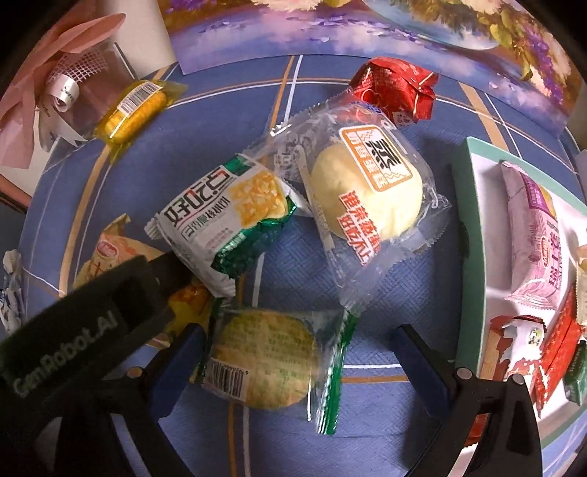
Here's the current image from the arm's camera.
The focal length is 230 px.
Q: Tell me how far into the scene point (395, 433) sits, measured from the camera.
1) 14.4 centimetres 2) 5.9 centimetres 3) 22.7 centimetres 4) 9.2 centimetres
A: 4)
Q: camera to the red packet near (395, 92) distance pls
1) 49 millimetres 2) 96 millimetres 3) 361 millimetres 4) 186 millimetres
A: 2)
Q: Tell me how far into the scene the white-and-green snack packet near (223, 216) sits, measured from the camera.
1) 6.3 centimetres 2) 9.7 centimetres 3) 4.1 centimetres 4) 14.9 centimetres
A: 2)
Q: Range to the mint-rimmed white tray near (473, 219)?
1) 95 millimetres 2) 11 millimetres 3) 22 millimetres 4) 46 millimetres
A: 1)
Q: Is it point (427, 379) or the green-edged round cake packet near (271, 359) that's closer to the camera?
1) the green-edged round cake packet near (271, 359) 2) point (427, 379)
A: 2)
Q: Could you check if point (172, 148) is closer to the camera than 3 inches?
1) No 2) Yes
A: 1)
